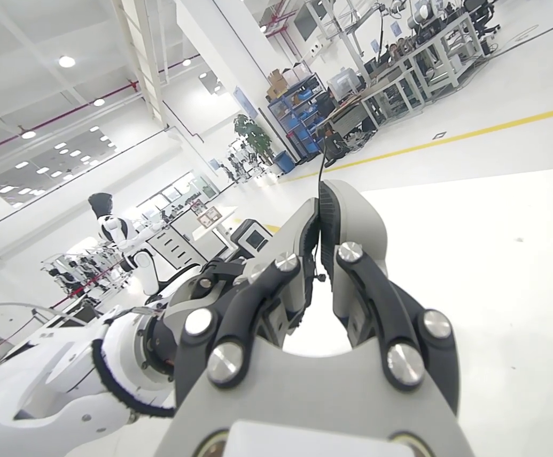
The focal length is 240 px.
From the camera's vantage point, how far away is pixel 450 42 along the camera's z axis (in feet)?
9.486

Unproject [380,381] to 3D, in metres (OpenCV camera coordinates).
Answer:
(0.028, 0.039, 0.065)

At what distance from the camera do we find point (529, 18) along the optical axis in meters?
2.707

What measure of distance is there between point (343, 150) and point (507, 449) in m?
4.283

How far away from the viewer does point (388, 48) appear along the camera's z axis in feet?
10.945

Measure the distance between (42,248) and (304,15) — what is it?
840.9 centimetres

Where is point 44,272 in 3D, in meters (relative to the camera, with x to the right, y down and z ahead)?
(-4.744, 0.814, 6.174)

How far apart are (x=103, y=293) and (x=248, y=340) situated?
7.091m

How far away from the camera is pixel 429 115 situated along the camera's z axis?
275.8 centimetres

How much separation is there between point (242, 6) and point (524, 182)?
5804mm

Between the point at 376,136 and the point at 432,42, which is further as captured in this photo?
the point at 376,136

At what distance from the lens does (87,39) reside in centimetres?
486.2

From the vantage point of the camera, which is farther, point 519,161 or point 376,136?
point 376,136

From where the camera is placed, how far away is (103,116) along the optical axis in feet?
21.351

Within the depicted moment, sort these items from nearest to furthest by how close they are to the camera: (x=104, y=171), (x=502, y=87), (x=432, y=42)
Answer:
(x=502, y=87)
(x=432, y=42)
(x=104, y=171)

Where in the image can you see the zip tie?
[322, 165]

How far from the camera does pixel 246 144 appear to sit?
20.644ft

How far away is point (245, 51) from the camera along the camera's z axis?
435.6 cm
